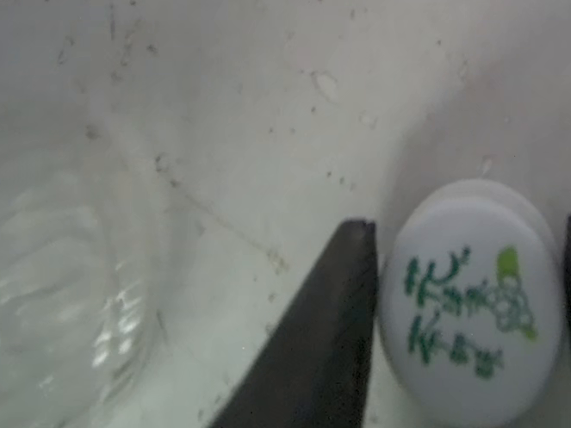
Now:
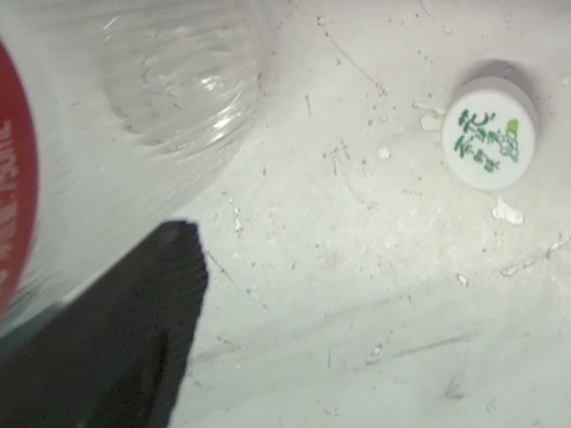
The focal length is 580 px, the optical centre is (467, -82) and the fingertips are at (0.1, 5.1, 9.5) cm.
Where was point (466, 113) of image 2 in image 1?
[415, 265]
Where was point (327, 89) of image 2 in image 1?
[189, 286]
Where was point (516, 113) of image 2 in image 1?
[509, 234]
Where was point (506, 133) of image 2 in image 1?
[500, 281]
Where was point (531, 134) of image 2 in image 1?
[550, 272]
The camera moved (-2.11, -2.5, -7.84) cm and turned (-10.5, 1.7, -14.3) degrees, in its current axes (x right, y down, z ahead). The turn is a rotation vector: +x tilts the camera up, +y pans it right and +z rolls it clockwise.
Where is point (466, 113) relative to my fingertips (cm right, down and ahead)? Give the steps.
In image 1: (415, 265)
Lens distortion: small
Corrected for the turn = (415, 265) rotated by (10.5, -1.7, 14.3) degrees = (338, 113)
Disparity in x = 338 − 466 = -128 px
Pixels from centre = 338 − 467 = -129 px
Depth = (focal length × move right − pixels from centre × move ahead) / disparity = (580 × (-2.11) − (-129) × (-7.84)) / (-128) = (-1223.8 − 1011.36) / (-128) = -2235.16 / (-128) = 17.5 cm
Right of the camera ≈ 0.0 cm
Down from the camera ≈ 5.5 cm
From the fingertips = (right, down, depth) − fingertips = (0.0, 5.5, 17.5) − (0.1, 5.1, 9.5) = (-0.1, 0.4, 8.0) cm
Between the fingers? no
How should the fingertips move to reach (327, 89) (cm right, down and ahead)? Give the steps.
In image 1: (189, 286)
Lens distortion: small
Corrected for the turn = (189, 286) rotated by (10.5, -1.7, 14.3) degrees = (126, 83)
Disparity in x = 126 − 327 = -201 px
Pixels from centre = 126 − 467 = -341 px
Depth = (focal length × move right − pixels from centre × move ahead) / disparity = (580 × (-2.11) − (-341) × (-7.84)) / (-201) = (-1223.8 − 2673.44) / (-201) = -3897.24 / (-201) = 19.4 cm
Right of the camera ≈ -4.7 cm
Down from the camera ≈ 5.3 cm
From the fingertips = (right, down, depth) − fingertips = (-4.7, 5.3, 19.4) − (0.1, 5.1, 9.5) = (-4.8, 0.2, 9.9) cm
Between the fingers? no
